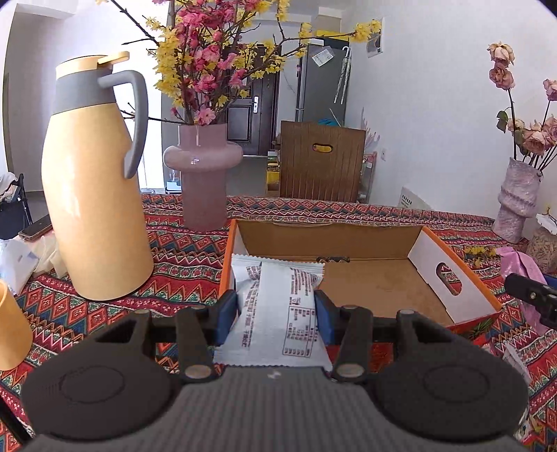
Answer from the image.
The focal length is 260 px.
**Guess how far point column 467, row 228 is from the lens. No need to be exact. Use a full sentence.**
Point column 467, row 228 appears at a camera distance of 23in.

**What's the distance from my viewpoint to point column 116, row 264? No need to be exact. Use a full sentence.**
The distance from the camera to point column 116, row 264 comes out to 11in.

**Need to know the nearer one: point column 77, row 204 or point column 250, row 191. Use a full sentence.**
For point column 77, row 204 versus point column 250, row 191, closer to the camera is point column 77, row 204.

**What's the distance from my viewpoint to point column 174, row 246? No need to be exact. Use a full sentence.**
The distance from the camera to point column 174, row 246 is 17in.

**What's the camera's distance to point column 347, row 263? No need to be exact. Use a full sentence.**
The distance from the camera to point column 347, row 263 is 16in.

